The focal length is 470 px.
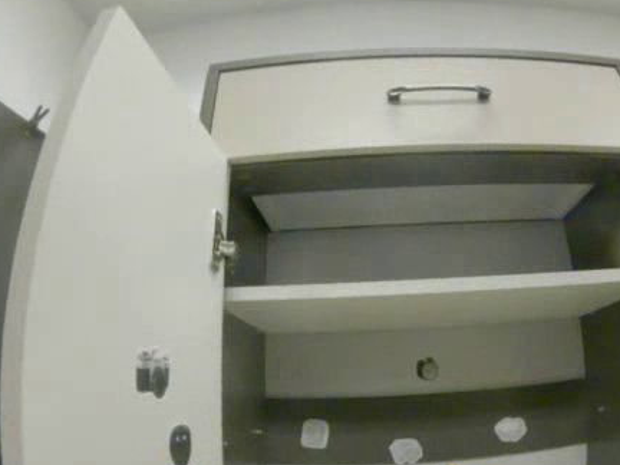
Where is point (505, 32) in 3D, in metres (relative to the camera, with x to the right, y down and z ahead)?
(0.793, -0.962, 1.616)

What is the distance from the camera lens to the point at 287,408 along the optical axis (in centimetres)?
59.5

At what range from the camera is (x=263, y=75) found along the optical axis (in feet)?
1.777

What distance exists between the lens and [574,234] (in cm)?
61.6

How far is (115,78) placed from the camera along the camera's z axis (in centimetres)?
25.9

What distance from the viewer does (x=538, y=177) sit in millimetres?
503

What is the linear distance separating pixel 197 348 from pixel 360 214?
1.143 feet

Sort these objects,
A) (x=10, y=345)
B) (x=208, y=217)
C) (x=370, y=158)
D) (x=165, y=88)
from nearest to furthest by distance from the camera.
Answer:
(x=10, y=345) → (x=165, y=88) → (x=208, y=217) → (x=370, y=158)

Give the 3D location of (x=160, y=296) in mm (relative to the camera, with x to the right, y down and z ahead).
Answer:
(-102, 48, 297)

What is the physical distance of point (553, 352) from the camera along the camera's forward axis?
0.587 m

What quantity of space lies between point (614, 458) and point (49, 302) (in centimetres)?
64.0

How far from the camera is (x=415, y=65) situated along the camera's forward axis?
52.7 centimetres

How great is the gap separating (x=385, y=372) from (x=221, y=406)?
0.900 ft

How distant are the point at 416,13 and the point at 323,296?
1807 mm

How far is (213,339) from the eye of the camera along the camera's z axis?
38.3 cm

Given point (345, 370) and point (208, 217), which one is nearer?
point (208, 217)

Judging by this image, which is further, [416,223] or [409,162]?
[416,223]
